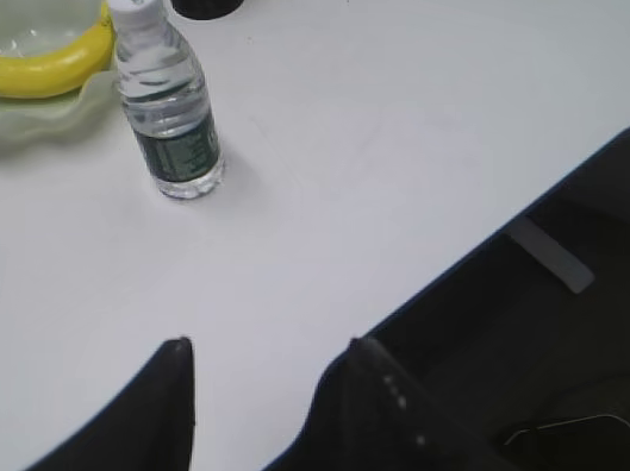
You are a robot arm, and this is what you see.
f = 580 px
| the bottle located at (162, 83) along-axis offset from fingertips (centimetres) | 27 |
| the bottle located at (162, 83) horizontal side vs hand | left |
